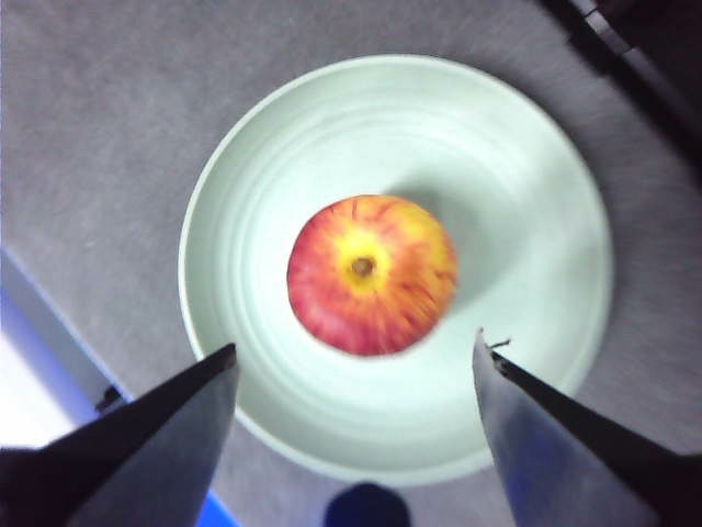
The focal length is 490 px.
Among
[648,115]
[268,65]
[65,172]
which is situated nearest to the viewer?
[648,115]

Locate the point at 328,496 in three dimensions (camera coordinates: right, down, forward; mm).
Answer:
(-17, 127, 268)

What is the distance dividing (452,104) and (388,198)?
6.3 cm

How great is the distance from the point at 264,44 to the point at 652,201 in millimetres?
204

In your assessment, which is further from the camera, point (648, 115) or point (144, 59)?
point (144, 59)

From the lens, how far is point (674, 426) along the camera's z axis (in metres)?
0.240

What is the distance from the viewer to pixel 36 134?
10.90 inches

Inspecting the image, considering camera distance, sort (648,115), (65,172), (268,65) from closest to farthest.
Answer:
(648,115) < (268,65) < (65,172)

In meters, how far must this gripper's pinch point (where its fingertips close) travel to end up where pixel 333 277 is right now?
0.057

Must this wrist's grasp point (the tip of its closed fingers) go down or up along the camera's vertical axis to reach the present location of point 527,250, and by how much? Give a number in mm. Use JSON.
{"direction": "up", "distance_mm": 31}

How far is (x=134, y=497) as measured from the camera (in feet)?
0.263

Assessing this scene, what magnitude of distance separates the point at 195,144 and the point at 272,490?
0.192 metres

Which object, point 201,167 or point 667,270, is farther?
point 201,167

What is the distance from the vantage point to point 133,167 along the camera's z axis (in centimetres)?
27.0

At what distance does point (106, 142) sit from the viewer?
0.889 feet

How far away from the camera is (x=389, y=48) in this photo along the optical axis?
245 mm

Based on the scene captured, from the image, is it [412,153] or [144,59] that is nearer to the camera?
[412,153]

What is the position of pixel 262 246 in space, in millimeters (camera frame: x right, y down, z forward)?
(-50, -8, 255)

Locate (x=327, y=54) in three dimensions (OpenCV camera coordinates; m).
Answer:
(-0.016, -0.104, 0.249)

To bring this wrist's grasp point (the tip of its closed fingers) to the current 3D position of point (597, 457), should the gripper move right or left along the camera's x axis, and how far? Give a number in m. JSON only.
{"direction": "right", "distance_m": 0.039}

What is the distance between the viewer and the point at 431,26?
0.241 meters

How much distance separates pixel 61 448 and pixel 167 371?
210 millimetres

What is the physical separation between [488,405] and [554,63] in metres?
0.183

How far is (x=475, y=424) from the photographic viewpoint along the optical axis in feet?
0.784

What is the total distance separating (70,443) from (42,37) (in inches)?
10.91

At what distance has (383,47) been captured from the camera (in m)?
0.245

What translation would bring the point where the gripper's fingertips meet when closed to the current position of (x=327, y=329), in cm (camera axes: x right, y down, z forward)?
(-1.2, 0.1, 5.8)
